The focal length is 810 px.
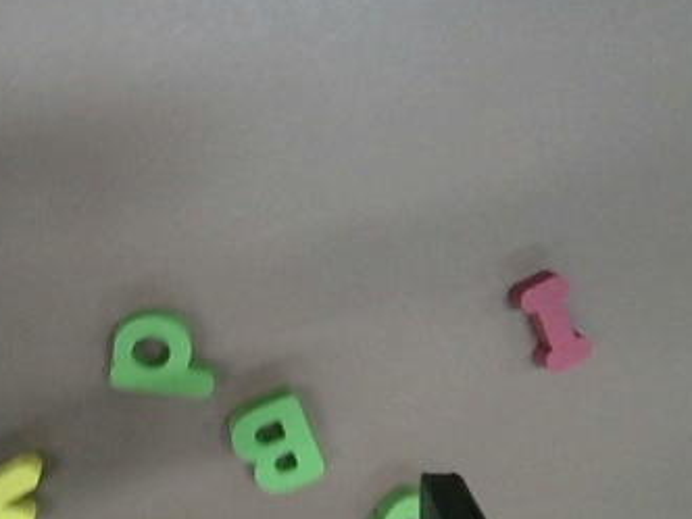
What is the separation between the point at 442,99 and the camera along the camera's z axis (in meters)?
0.252

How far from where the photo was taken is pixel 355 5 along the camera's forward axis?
9.32 inches

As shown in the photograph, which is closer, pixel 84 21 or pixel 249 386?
pixel 84 21

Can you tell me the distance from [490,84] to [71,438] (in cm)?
17.2

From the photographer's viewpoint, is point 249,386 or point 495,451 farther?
point 495,451

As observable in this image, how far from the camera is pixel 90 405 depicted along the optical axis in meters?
0.251

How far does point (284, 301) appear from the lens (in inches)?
10.12

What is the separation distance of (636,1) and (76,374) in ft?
0.689

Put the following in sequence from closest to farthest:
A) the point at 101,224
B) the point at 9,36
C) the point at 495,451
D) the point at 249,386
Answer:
the point at 9,36, the point at 101,224, the point at 249,386, the point at 495,451

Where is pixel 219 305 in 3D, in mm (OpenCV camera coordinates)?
(-40, 14, 252)

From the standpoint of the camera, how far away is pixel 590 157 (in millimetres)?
269

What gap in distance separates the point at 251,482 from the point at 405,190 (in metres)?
0.109

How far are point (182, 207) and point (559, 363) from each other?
13.4 cm

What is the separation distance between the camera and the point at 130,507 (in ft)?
0.864

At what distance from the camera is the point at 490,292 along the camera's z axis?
27.4 cm

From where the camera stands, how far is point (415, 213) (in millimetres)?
260

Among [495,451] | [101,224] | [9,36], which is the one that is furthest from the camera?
[495,451]

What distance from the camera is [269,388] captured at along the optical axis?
10.40 inches

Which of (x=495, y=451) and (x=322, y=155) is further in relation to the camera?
(x=495, y=451)

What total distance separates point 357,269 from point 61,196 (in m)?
0.095

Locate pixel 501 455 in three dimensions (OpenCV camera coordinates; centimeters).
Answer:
(5.2, 6.7, 29.2)

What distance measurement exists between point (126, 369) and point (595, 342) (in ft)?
0.516

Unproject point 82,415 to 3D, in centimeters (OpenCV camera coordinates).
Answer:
(-8.3, 5.0, 25.1)
